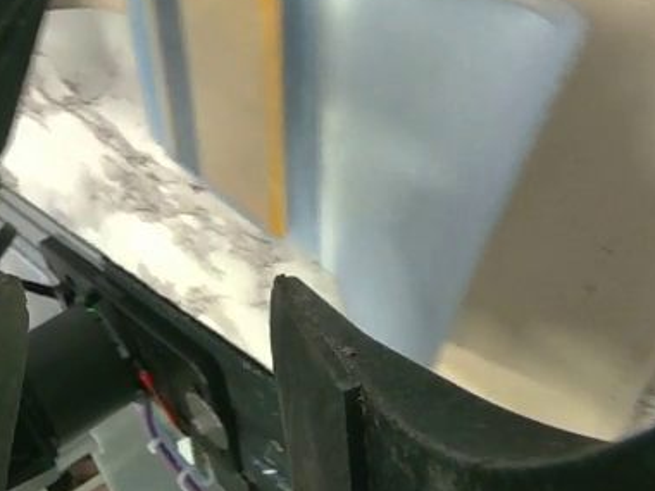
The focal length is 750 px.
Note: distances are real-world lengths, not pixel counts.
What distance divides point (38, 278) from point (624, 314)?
42.8cm

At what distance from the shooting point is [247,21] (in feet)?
0.563

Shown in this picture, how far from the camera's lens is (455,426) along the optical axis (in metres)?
0.078

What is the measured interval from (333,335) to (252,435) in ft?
0.764

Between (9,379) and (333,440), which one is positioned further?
(9,379)

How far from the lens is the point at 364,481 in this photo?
0.254ft

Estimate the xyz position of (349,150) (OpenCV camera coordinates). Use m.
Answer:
(0.004, -0.022, 0.174)

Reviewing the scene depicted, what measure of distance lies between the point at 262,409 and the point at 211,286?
0.059m

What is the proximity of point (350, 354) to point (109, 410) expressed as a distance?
0.310 m

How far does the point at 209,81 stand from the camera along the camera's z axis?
0.195 m

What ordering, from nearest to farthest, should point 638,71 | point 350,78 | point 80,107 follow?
point 638,71, point 350,78, point 80,107

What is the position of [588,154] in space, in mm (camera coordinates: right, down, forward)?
(41, -15, 129)

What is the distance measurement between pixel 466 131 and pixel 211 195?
118 mm

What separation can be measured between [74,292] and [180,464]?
0.127 metres

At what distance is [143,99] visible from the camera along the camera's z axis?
233mm

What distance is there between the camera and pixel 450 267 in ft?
0.558

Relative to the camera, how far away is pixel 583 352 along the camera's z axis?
0.508ft

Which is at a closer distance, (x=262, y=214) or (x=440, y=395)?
(x=440, y=395)

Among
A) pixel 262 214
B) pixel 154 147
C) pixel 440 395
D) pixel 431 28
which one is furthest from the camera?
pixel 154 147

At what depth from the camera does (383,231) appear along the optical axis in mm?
182

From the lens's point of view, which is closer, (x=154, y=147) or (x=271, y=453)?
(x=154, y=147)

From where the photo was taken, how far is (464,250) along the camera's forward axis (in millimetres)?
164

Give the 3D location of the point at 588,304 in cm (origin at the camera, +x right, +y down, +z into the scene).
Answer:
(4.5, 1.0, 14.7)
